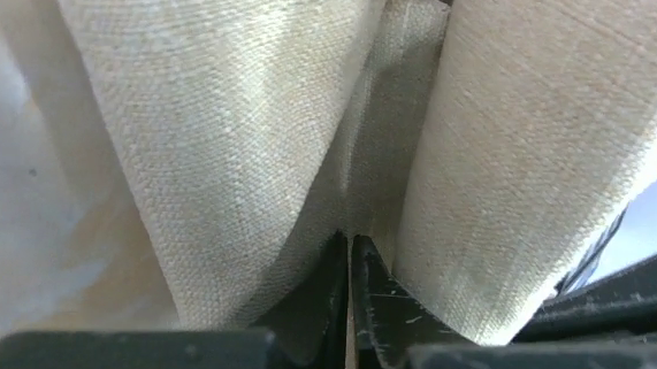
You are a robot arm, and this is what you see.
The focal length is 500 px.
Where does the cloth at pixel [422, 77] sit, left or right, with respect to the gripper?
Hmm, right.
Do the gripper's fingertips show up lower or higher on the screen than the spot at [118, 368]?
The gripper's fingertips are higher in the image.
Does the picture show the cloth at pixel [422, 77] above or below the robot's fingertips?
The cloth at pixel [422, 77] appears above the robot's fingertips in the picture.
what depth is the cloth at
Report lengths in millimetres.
Maybe 117mm.
